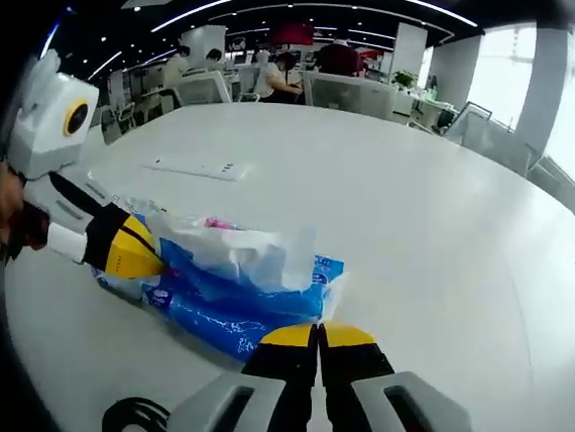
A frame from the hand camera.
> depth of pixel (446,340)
14.4 cm, roughly.
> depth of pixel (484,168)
52.2 cm, roughly.
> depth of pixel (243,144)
48.2 cm, roughly.
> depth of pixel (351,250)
24.1 cm, roughly.
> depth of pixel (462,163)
50.6 cm, roughly.
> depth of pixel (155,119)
83.6 cm, roughly.
